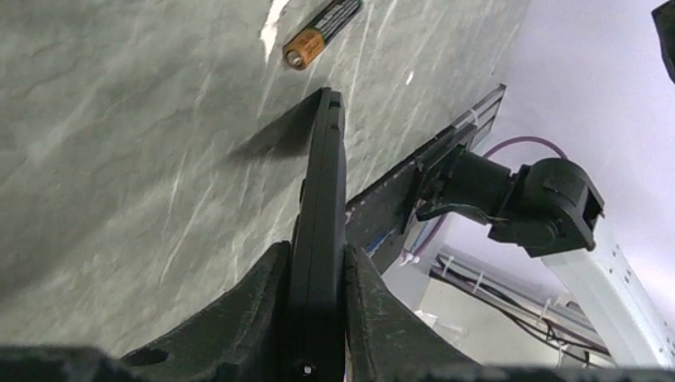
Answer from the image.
**Say which is more distant from the camera: the remote control located at (x=317, y=225) or point (x=304, y=118).
Options: the remote control located at (x=317, y=225) | point (x=304, y=118)**
point (x=304, y=118)

**I'd like the distance from the camera to point (x=544, y=323).
Options: 33.0 inches | 22.8 inches**
33.0 inches

**Can you tell how far point (x=195, y=103) is from the camera?
Options: 6.3 inches | 11.0 inches**
6.3 inches

